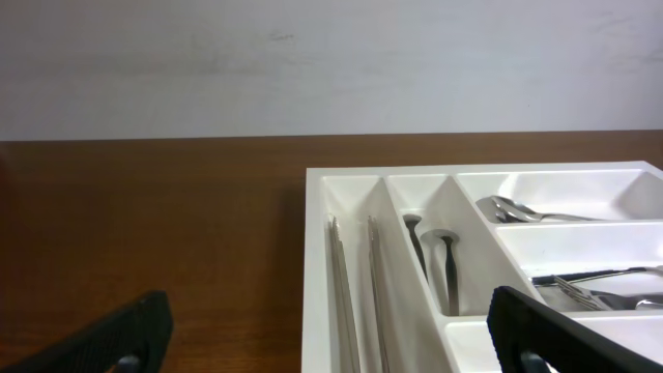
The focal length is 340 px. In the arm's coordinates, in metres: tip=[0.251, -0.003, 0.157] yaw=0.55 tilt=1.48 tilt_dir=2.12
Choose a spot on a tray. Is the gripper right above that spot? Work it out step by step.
Tray: pixel (436, 342)
Going straight down, the gripper lands: below the picture
Offset right in the picture ≈ 0.073 m
Offset up in the picture ≈ 0.074 m
Picture right, in the arm's axes = (cos(yaw), sin(yaw)) = (cos(0.55), sin(0.55)) = (0.853, 0.523)
Picture up, in the arm's axes = (-sin(yaw), cos(yaw)) = (-0.523, 0.853)
Move = offset right · picture right + offset up · picture up = 0.073 · (0.853, 0.523) + 0.074 · (-0.523, 0.853) = (0.024, 0.101) m
Goal = tip + move = (0.251, -0.003) + (0.024, 0.101) = (0.275, 0.098) m
Length of the move = √(0.024² + 0.101²) = 0.104 m
Lined up (within 0.02 m)? 0.104 ≥ 0.02, so no
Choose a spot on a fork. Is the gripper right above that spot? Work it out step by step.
Fork: pixel (599, 300)
Going straight down, the gripper lands: below the picture
Offset right in the picture ≈ 0.243 m
Offset up in the picture ≈ 0.137 m
Picture right, in the arm's axes = (cos(yaw), sin(yaw)) = (cos(0.55), sin(0.55)) = (0.853, 0.523)
Picture up, in the arm's axes = (-sin(yaw), cos(yaw)) = (-0.523, 0.853)
Move = offset right · picture right + offset up · picture up = 0.243 · (0.853, 0.523) + 0.137 · (-0.523, 0.853) = (0.136, 0.244) m
Goal = tip + move = (0.251, -0.003) + (0.136, 0.244) = (0.387, 0.241) m
Length of the move = √(0.136² + 0.244²) = 0.279 m
Lined up (within 0.02 m)? 0.279 ≥ 0.02, so no
